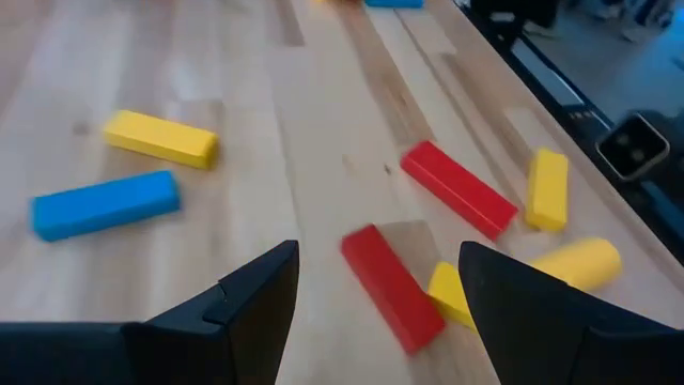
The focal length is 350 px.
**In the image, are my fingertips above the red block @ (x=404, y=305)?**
Yes.

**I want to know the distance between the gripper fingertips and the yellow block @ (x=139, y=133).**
0.212 m.

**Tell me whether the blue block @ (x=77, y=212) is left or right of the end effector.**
Left.

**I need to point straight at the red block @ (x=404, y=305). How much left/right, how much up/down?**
0.023 m to the right, 0.069 m down.

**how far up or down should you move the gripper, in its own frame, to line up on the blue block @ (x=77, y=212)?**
0.021 m down.

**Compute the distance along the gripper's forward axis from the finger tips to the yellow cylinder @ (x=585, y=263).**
0.089 m.

